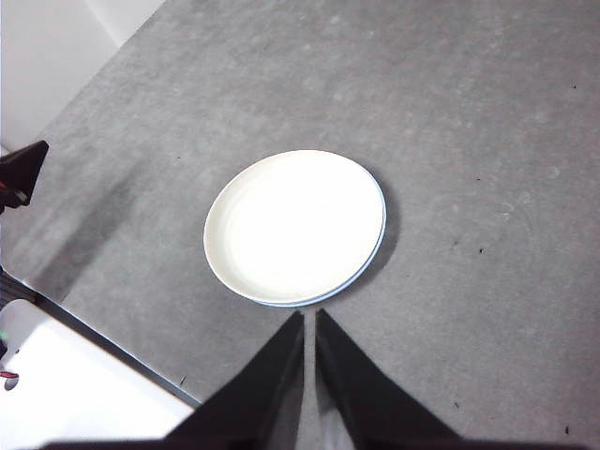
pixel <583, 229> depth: 0.401 m
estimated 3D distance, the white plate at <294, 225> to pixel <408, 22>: 0.374 m
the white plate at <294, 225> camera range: 0.491 m
